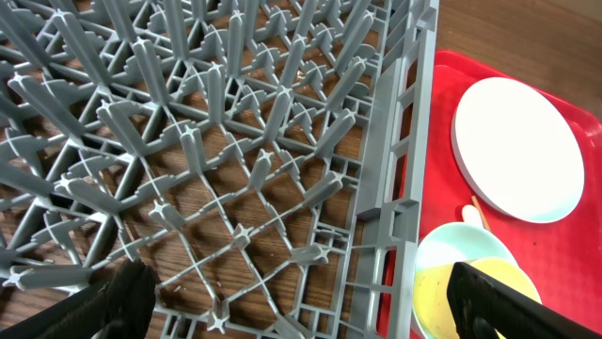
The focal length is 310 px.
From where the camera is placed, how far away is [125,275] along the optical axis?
0.270ft

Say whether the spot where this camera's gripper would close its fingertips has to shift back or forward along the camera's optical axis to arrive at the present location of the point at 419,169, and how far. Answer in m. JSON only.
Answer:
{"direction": "forward", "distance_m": 0.127}

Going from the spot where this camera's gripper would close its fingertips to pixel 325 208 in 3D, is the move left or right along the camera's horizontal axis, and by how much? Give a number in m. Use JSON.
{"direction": "right", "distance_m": 0.025}

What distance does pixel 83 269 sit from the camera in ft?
0.72

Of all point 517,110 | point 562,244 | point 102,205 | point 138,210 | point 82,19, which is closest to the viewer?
point 102,205

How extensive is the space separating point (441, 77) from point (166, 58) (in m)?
0.33

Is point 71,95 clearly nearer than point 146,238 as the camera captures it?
No

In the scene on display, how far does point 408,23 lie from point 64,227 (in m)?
0.36

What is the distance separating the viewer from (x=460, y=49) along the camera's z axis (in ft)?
1.38

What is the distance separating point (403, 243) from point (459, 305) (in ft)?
0.39

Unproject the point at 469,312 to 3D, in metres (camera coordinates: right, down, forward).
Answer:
(0.046, 0.039, 0.083)

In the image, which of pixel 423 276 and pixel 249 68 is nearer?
pixel 423 276

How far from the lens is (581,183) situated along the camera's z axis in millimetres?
367

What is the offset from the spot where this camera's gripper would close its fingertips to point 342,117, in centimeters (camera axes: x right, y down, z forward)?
(3.3, -7.5, 14.0)

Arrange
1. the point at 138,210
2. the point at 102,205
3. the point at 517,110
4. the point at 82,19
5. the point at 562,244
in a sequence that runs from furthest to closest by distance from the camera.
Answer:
1. the point at 517,110
2. the point at 562,244
3. the point at 82,19
4. the point at 138,210
5. the point at 102,205

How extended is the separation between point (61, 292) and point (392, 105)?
0.32 metres

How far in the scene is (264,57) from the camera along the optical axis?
30.5 cm

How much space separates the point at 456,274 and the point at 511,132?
380 millimetres

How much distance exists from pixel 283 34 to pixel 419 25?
14.2 cm

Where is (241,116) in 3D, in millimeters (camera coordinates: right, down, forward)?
(-60, -54, 305)

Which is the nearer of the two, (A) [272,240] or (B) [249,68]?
(A) [272,240]

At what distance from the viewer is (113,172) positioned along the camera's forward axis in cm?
26.5

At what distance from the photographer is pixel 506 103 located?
15.73 inches

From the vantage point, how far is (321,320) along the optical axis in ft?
0.86

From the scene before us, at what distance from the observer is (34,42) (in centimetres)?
24.5

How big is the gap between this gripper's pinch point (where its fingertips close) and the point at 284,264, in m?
0.17

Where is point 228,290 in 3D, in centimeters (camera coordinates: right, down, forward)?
(-6.3, 10.3, 26.0)
